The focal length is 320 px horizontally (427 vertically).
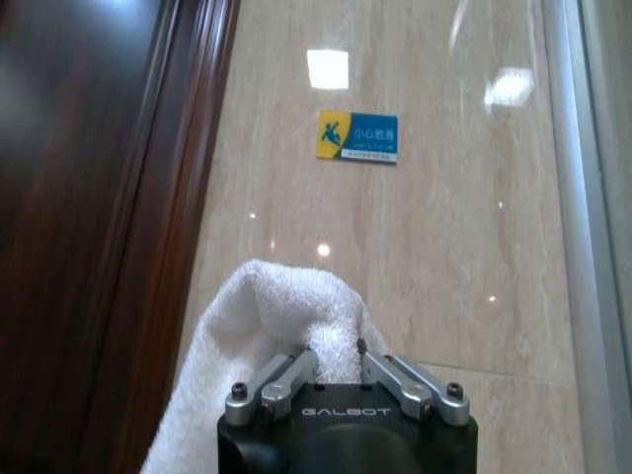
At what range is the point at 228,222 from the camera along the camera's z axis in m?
0.491

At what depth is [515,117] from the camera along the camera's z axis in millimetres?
511

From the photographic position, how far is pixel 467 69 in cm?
53.6

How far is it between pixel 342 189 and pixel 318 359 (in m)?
0.352

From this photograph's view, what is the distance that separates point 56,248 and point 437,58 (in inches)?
28.49

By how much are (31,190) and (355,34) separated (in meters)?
0.644

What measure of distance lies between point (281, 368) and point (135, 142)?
0.615 meters

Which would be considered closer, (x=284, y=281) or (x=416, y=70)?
(x=284, y=281)

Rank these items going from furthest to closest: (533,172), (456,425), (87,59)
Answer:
(87,59) > (533,172) > (456,425)

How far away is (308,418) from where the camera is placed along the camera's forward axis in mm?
123

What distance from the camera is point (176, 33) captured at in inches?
26.35

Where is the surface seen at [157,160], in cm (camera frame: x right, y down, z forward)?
(-31.2, -11.9, 61.0)

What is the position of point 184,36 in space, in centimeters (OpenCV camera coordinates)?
(-28.6, -32.7, 66.7)

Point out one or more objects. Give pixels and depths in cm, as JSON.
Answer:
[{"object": "towel", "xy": [267, 327], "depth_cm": 18.7}]

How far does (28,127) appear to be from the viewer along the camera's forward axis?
2.054 feet

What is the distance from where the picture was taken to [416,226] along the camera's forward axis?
0.475m

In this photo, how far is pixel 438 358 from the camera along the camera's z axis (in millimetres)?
431

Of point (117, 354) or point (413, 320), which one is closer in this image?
point (413, 320)
